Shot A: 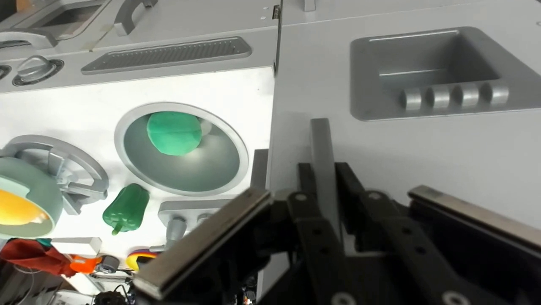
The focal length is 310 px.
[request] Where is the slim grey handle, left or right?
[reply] left
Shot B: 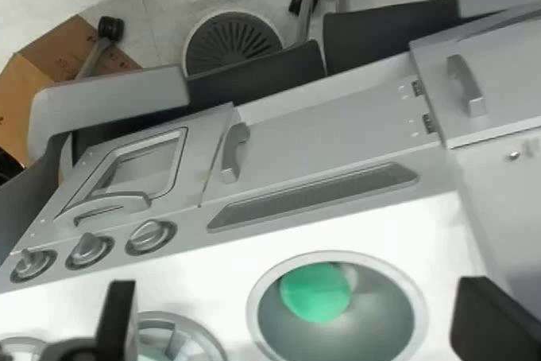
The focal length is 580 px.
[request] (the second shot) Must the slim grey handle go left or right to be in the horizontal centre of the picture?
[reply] left
